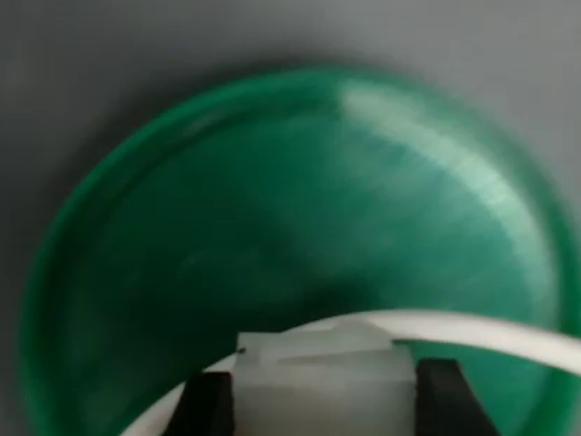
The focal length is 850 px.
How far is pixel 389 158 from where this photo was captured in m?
0.135

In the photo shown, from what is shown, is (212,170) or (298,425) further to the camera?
(212,170)

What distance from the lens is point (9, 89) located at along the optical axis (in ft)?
0.428

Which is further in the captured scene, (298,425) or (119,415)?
(119,415)

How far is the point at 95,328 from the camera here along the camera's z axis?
143 millimetres

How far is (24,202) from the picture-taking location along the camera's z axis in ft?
0.449

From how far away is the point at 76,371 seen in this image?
0.145 meters

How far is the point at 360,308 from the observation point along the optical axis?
0.143 meters

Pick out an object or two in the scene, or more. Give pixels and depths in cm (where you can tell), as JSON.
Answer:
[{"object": "green lid", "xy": [309, 199], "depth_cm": 13.7}, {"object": "white terminal", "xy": [323, 431]}, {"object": "smooth white cable", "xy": [563, 353]}]

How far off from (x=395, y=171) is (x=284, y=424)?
4.5 centimetres

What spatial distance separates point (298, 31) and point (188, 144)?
0.96 inches

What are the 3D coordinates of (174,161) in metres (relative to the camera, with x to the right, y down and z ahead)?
(-0.018, -0.009, 0.134)

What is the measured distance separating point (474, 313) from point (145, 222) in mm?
56

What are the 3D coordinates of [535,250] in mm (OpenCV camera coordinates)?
(40, 5, 142)

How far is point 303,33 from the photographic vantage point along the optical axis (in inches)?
5.11

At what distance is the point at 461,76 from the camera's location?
133 millimetres
